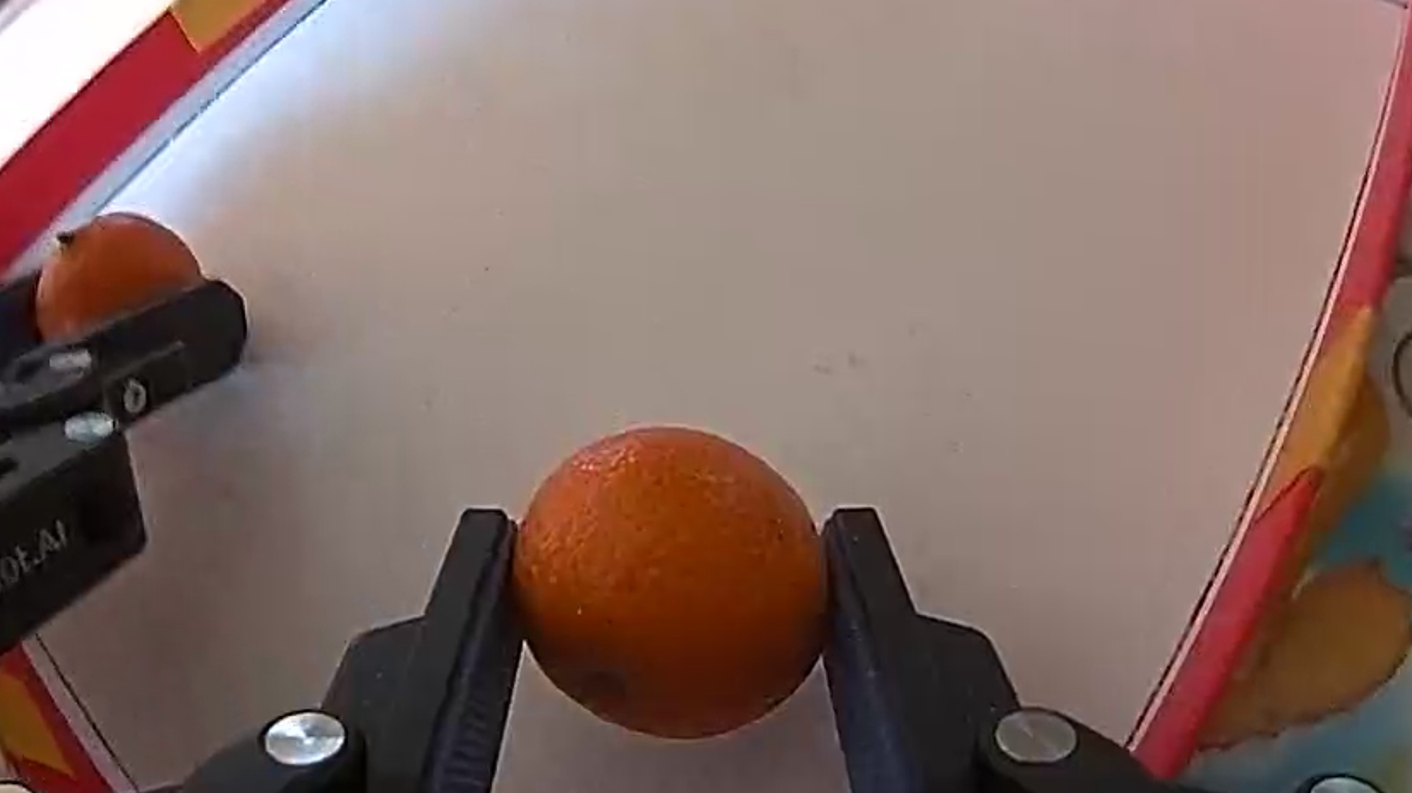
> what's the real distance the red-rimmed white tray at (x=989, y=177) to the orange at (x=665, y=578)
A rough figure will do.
Roughly 94 mm.
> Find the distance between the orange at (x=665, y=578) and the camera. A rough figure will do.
Roughly 99 mm.
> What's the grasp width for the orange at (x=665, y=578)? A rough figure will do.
Roughly 32 mm.
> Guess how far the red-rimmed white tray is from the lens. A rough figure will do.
Roughly 164 mm.
